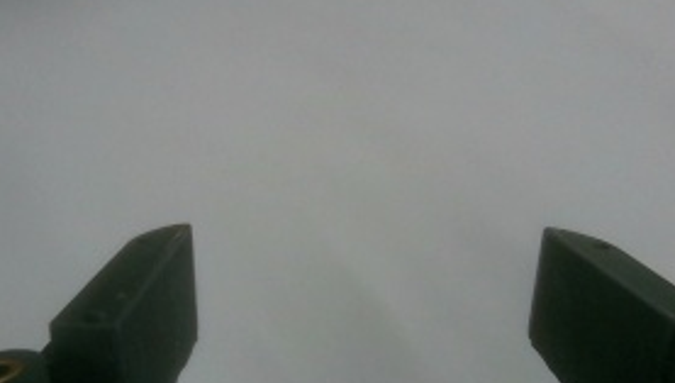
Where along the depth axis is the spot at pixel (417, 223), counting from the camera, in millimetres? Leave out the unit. 234
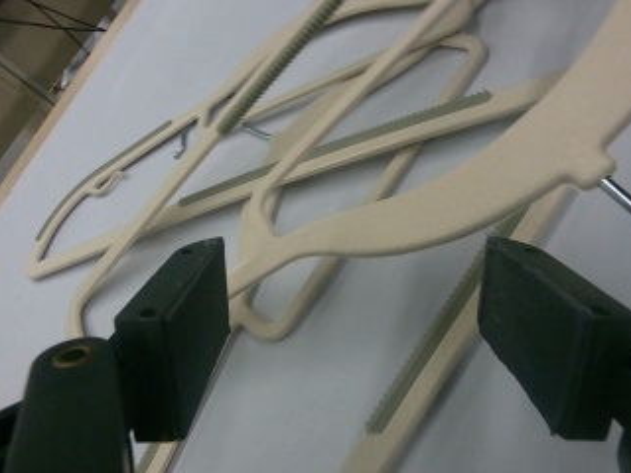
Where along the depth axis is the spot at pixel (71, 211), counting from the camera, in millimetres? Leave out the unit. 286
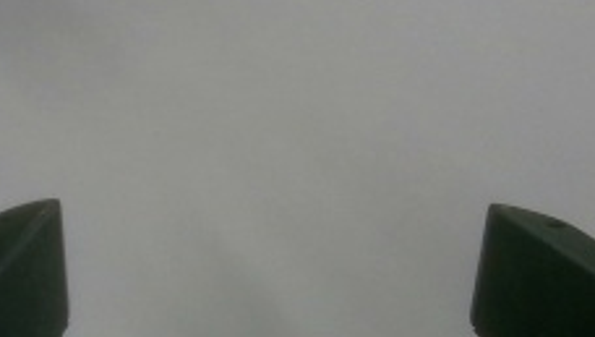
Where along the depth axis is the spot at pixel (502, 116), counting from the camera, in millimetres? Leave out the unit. 248
